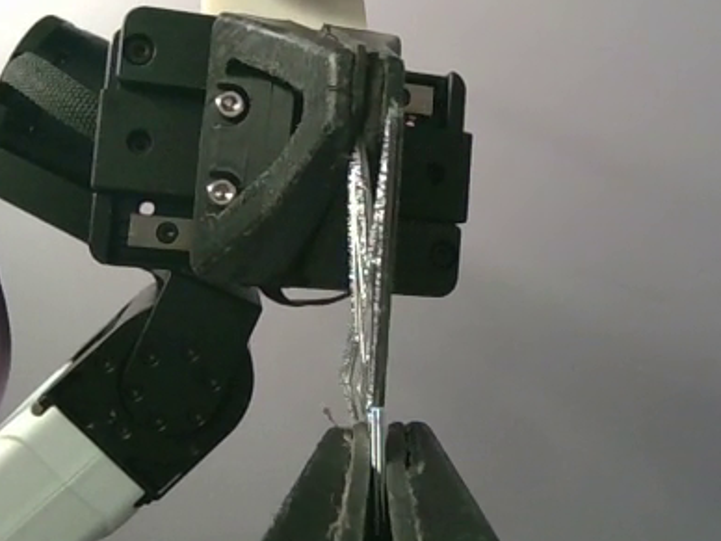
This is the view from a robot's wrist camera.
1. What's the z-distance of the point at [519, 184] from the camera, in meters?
The camera is 0.629 m from the point at [519, 184].
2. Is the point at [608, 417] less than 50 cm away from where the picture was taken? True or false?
false
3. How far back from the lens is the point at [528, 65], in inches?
That's 24.1 in.
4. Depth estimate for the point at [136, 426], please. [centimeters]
Estimated at 26.5 cm.
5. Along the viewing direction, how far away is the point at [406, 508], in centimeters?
Its depth is about 7.5 cm.
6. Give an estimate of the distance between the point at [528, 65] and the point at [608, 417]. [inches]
I'd say 12.9 in.
